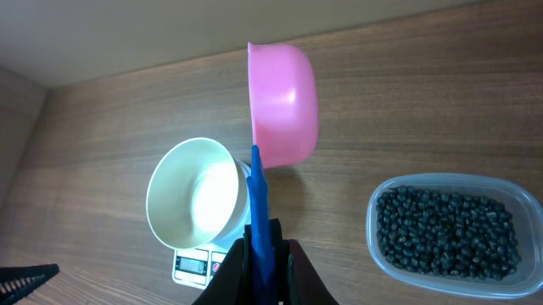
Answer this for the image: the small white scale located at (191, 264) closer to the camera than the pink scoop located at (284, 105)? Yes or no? No.
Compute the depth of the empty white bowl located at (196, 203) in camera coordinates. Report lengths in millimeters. Around 474 mm.
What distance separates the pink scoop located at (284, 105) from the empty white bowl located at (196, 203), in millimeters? Around 396 mm.
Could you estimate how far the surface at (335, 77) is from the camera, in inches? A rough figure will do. Around 19 in.
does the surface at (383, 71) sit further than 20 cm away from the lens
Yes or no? Yes.
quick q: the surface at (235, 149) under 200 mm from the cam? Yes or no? No.
